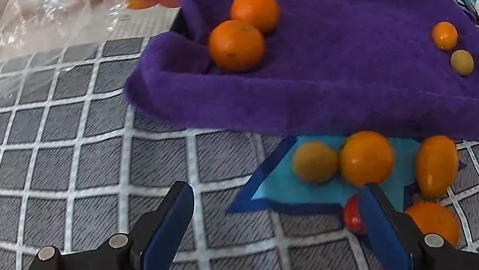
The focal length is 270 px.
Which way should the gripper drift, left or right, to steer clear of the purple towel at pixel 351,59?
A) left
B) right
A) left
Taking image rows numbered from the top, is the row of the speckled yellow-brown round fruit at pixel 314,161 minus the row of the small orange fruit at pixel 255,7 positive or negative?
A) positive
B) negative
A) positive
